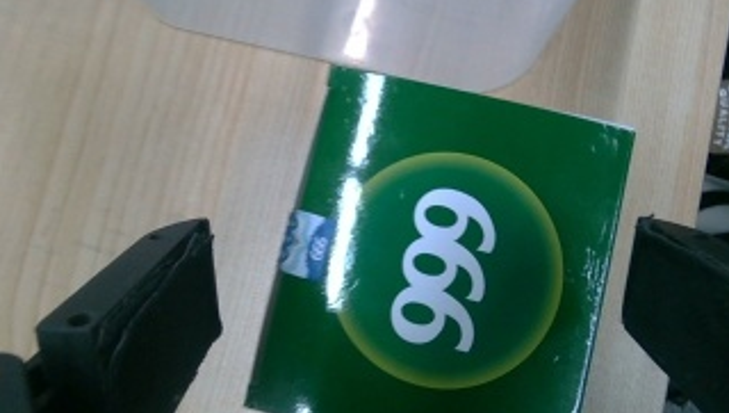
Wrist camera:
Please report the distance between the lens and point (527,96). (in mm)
199 mm.
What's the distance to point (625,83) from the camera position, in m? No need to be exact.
0.20 m.
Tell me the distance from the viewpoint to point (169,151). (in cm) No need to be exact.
21 cm.
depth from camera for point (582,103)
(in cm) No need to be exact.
20 cm.
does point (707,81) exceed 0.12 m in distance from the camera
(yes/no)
Yes.
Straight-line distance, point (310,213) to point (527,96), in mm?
121 mm.
